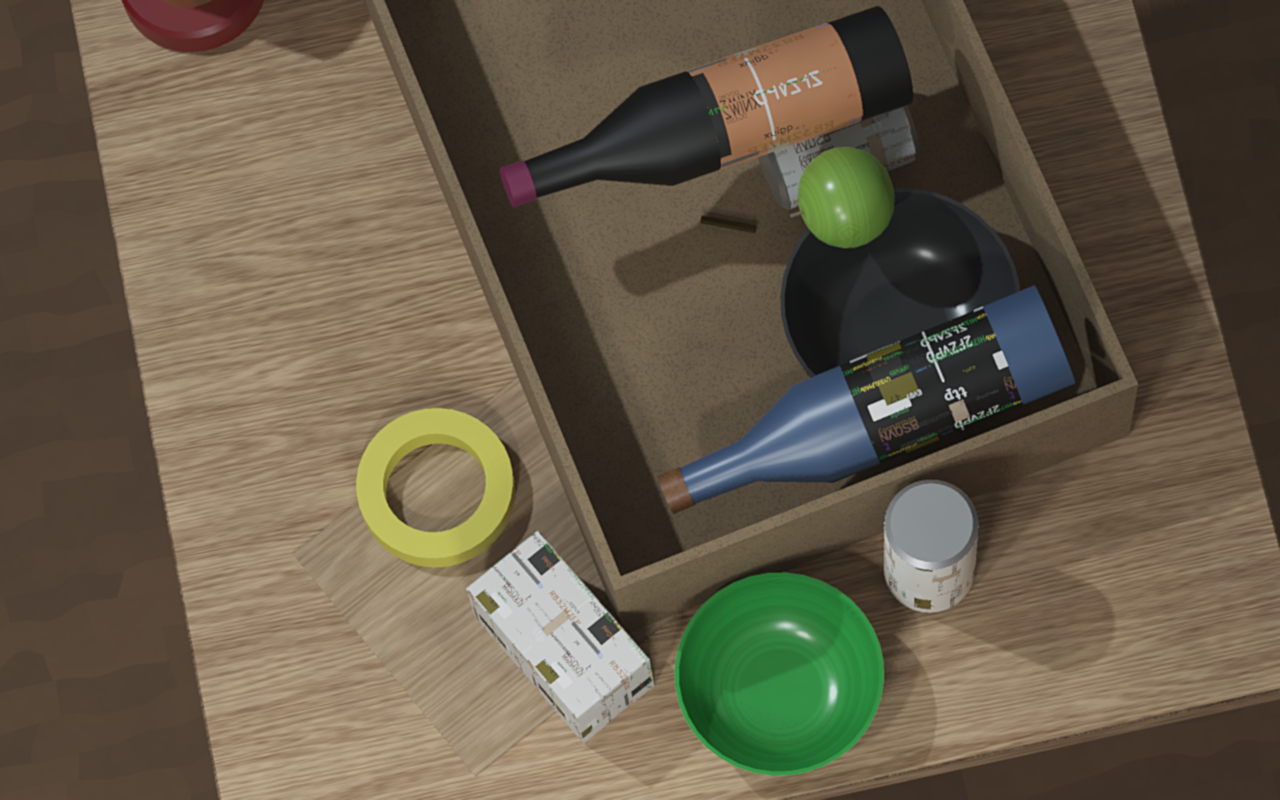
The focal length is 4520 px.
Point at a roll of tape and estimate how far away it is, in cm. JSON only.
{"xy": [417, 436], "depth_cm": 332.1}
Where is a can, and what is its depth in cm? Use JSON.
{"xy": [930, 545], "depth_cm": 317.6}
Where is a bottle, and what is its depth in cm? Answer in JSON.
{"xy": [733, 110], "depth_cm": 324.5}
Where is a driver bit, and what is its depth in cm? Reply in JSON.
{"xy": [728, 224], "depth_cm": 337.7}
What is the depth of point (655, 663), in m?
3.29
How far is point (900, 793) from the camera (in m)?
4.13
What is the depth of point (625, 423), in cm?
333.8
